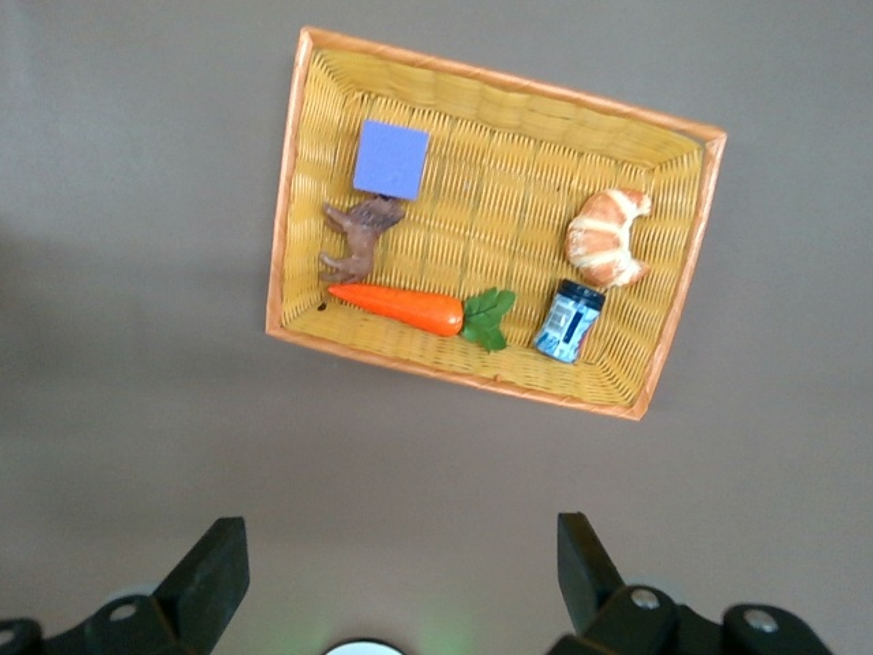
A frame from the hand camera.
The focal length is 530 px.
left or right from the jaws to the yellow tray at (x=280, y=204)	left
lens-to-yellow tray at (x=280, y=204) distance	0.483 meters
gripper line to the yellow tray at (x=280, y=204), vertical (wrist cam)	0.137 meters up
